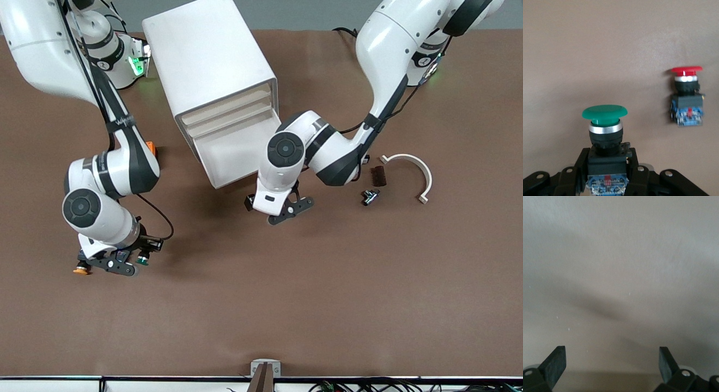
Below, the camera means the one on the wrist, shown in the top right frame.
- Taking 7 cm as the threshold, is the point at (x=552, y=179) beyond it from the camera? Yes or no?
= yes
- dist the green-capped button near (x=605, y=130) to the red-capped button near (x=686, y=96) in centimetres? Number only.
= 13.0
- What's the distance from my viewpoint to the point at (x=527, y=188) in centimetres? Number only.
= 9.4
- For this image, determine the depth of the red-capped button near (x=686, y=96). Report lengths in centimetres. Number only.
= 20.8
- How far is the point at (x=687, y=36) from the point at (x=552, y=179) in centimetres? Number only.
= 23.1
